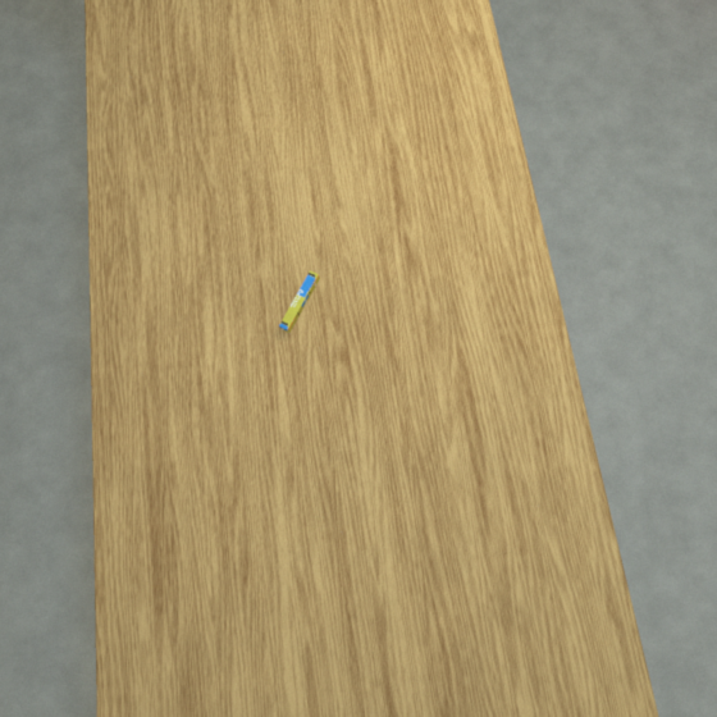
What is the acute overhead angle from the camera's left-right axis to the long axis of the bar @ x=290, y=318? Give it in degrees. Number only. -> 63
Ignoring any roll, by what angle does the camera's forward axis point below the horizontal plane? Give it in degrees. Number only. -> 73
